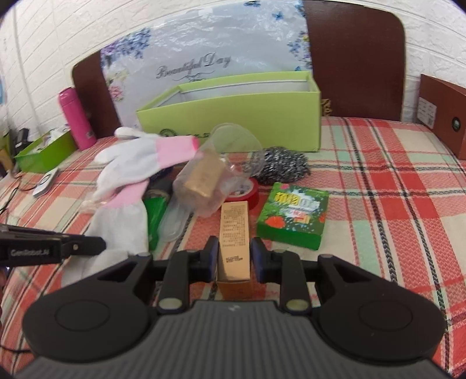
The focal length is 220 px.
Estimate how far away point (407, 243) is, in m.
0.15
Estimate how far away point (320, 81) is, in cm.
36.3
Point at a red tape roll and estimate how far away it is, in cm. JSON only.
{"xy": [252, 194], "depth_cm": 22.5}
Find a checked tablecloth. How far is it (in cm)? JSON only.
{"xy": [379, 204], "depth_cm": 20.2}
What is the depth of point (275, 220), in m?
0.19
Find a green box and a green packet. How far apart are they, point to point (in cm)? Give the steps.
Green box: at (233, 117), depth ≈ 28.5 cm
Green packet: at (294, 216), depth ≈ 19.0 cm
Offset across the image ≈ 13.4 cm
Depth offset = 28.5 − 19.0 = 9.5 cm
Straight-line distance = √(offset across the image² + depth offset²) = √(13.4² + 9.5²) = 16.4 cm
